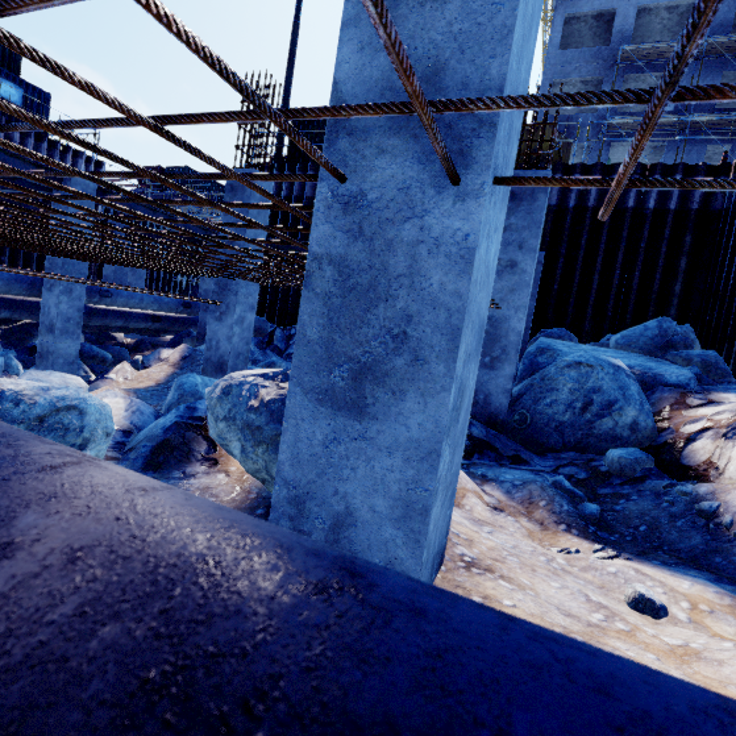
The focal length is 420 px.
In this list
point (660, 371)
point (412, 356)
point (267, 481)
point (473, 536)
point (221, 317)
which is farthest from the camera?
point (221, 317)

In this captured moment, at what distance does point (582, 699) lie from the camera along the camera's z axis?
364mm

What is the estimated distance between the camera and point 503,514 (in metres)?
3.88

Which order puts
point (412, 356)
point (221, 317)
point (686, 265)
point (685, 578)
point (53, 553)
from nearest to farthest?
point (53, 553), point (412, 356), point (685, 578), point (221, 317), point (686, 265)

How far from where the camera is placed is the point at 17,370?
24.9ft

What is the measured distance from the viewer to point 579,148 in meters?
27.8

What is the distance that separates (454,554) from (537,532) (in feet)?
6.55

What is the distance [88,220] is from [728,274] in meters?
12.8

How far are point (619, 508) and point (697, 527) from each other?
2.06ft

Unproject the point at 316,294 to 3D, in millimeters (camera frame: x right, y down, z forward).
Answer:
(-188, -272, 1534)

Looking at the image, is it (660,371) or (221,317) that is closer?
(660,371)

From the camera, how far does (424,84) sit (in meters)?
1.36

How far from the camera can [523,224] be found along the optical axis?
19.4 feet

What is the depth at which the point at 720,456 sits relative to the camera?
4.87 meters

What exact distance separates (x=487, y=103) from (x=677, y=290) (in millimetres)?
13381

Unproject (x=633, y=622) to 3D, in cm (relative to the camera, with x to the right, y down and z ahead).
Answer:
(134, 128, 217)

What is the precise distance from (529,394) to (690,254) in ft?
29.4

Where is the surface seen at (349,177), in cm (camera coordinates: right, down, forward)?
(-7, -68, 147)

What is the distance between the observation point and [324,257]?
4.98 feet

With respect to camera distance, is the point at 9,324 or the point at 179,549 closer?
the point at 179,549

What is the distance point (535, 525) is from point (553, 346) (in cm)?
476

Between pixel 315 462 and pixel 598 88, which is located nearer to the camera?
pixel 315 462

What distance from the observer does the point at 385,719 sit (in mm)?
328
